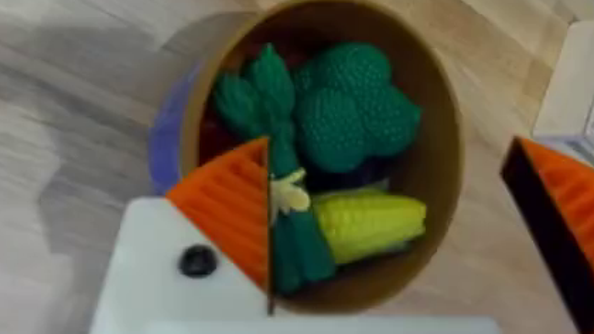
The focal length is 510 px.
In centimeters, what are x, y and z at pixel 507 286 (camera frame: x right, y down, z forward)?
(16.6, 9.4, 42.7)

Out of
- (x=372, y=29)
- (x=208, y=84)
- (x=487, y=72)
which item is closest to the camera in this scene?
(x=208, y=84)

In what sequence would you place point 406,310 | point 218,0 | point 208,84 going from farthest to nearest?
point 406,310 → point 218,0 → point 208,84

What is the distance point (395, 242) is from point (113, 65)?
16.7 centimetres

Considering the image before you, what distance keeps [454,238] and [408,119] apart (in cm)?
19.6

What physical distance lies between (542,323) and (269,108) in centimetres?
36.0

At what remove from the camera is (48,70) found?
9.66 inches

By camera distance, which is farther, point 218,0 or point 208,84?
point 218,0

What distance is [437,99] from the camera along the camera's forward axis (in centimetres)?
25.5

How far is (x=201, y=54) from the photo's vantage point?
0.939 feet

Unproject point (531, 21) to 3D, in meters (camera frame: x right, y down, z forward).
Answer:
(0.192, -0.120, 0.431)

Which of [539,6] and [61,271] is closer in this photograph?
[61,271]

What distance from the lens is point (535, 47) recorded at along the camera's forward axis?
17.11 inches

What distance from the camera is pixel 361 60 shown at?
0.733 ft

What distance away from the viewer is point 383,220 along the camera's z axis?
23.5 centimetres

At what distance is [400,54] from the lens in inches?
9.87

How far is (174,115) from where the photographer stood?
0.721 feet

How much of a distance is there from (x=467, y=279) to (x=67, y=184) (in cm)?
29.6

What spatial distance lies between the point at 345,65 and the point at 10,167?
0.542ft

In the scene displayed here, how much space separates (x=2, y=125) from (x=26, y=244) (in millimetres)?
59

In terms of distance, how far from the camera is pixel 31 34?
240 mm

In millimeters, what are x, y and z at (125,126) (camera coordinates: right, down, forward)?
(-91, -21, 266)

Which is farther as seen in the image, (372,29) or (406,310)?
(406,310)
